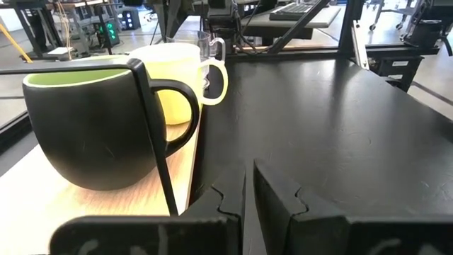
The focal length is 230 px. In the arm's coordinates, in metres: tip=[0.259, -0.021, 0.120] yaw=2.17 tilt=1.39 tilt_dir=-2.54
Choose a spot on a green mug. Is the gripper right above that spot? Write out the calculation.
Green mug: pixel (93, 127)
Spot straight below the gripper: below the image
Gap right in the image ≈ -0.105 m
Gap up in the image ≈ 0.054 m
Image right, in the arm's axes = (cos(yaw), sin(yaw)) = (cos(2.17), sin(2.17)) = (-0.564, 0.826)
Image up, in the arm's axes = (-sin(yaw), cos(yaw)) = (-0.826, -0.564)
Move = gap right × image right + gap up × image up = -0.105 × (-0.564, 0.826) + 0.054 × (-0.826, -0.564) = (0.015, -0.117) m
Goal = tip + move = (0.259, -0.021) + (0.015, -0.117) = (0.274, -0.138) m
Distance to move = √(0.015² + (-0.117)²) = 0.118 m
Lined up (within 0.02 m)? 0.118 ≥ 0.02, so no
